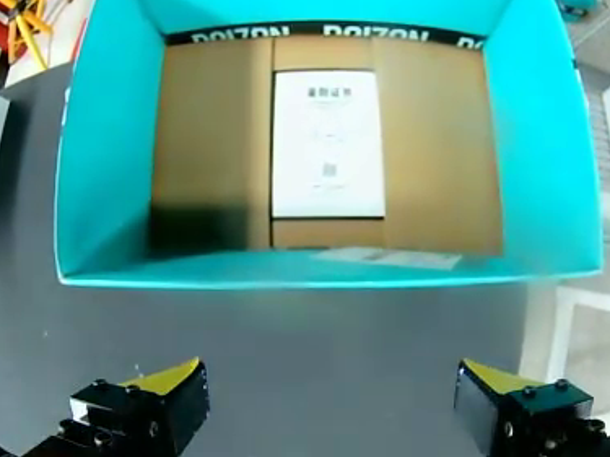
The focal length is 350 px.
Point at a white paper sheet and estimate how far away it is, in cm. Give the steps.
Location: (326, 147)
Edges: (272, 144), (381, 144)
Span in pixels = 381 − 272 = 109 px
Actual span ≈ 11.4 cm
Distance = focal length × actual span ÷ span in pixels = 350 × 11.4 ÷ 109 = 36.6 cm
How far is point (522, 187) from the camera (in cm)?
30.0
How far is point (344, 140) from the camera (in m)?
0.348
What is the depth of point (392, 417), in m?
0.354
